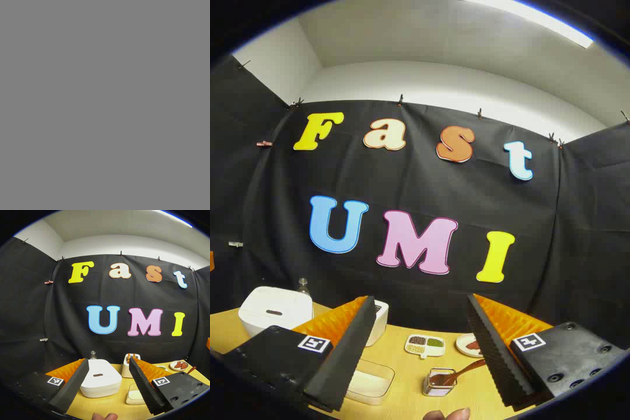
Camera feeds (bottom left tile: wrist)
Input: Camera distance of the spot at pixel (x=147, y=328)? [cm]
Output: 82.8
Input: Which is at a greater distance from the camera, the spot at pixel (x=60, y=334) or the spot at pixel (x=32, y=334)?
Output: spot at pixel (x=60, y=334)
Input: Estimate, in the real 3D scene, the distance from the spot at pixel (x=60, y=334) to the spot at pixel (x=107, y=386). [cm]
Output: 79.9
